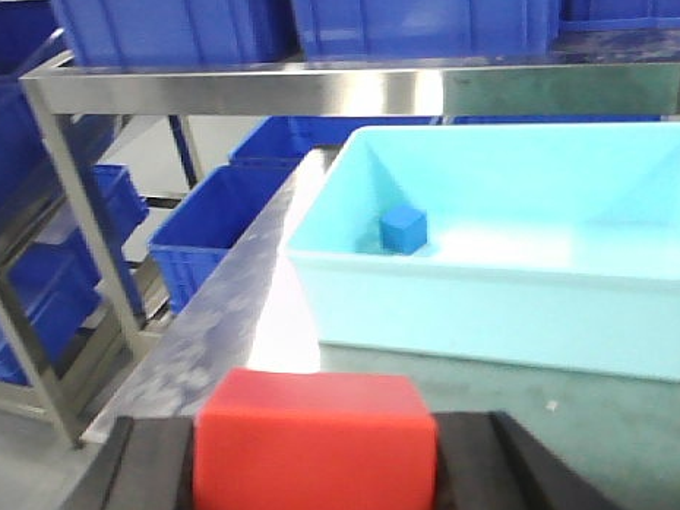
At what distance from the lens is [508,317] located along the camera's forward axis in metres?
0.53

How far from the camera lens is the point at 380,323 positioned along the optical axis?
1.874ft

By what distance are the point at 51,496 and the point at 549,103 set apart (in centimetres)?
125.6

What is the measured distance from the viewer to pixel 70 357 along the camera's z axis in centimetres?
162.7

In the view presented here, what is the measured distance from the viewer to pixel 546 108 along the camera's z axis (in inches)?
31.74

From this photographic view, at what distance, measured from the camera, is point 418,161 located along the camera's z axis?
0.72 meters

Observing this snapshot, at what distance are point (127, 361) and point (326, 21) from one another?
1103mm

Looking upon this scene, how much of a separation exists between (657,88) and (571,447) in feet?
1.45

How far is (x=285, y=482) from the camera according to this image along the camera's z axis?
0.324ft

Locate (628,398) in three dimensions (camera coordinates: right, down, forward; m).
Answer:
(0.200, 0.100, 0.515)

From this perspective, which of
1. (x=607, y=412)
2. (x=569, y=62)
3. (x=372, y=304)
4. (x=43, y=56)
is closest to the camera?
(x=607, y=412)

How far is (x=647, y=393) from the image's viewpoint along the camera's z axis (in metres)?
0.52

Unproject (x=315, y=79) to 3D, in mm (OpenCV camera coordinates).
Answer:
(-31, -214, 889)

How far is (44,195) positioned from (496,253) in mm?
1063

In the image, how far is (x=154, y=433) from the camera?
0.337 ft

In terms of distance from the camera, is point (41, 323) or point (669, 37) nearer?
point (669, 37)

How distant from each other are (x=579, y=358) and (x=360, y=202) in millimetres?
284

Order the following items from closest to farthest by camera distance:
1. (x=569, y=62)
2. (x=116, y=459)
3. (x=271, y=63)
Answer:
1. (x=116, y=459)
2. (x=569, y=62)
3. (x=271, y=63)

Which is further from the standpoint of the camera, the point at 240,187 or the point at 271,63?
the point at 240,187

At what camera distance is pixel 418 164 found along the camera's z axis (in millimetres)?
724

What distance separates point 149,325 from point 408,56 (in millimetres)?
708

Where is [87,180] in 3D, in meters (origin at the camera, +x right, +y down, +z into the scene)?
(-0.404, -0.119, 1.141)

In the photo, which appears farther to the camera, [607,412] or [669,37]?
[669,37]
